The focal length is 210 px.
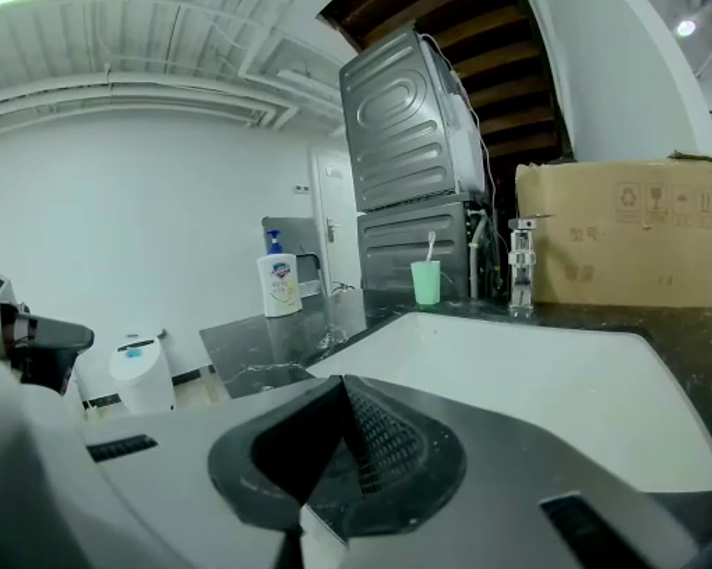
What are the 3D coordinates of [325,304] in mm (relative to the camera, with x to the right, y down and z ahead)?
(-79, 54, 554)

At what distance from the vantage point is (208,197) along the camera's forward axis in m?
1.64

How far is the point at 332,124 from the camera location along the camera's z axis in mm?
2482

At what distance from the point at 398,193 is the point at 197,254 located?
1794 mm

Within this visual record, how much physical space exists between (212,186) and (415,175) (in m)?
1.91

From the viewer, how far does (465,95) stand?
2.575 feet

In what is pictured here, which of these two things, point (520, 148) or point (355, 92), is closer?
point (355, 92)

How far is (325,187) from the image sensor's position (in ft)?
8.62

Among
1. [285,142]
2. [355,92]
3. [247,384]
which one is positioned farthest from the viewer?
[285,142]

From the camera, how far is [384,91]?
0.71m

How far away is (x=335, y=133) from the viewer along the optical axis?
2519 mm

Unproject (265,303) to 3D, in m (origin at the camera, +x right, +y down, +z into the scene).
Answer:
(-0.208, 0.045, 0.464)

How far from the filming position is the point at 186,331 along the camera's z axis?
1.55 meters

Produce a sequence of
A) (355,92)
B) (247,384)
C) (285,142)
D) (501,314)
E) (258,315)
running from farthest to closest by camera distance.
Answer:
(285,142), (355,92), (258,315), (501,314), (247,384)

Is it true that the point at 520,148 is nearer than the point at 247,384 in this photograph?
No

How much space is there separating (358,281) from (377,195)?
7.434ft

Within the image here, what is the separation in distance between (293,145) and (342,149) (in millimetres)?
871

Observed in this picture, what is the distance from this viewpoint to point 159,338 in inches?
54.04

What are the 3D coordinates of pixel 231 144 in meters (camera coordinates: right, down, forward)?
(-1.287, -1.451, 1.713)

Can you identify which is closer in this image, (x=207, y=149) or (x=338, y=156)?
(x=207, y=149)

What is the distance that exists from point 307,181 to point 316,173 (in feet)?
0.62

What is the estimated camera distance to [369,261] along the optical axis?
3.259 ft

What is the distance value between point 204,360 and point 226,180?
1772mm
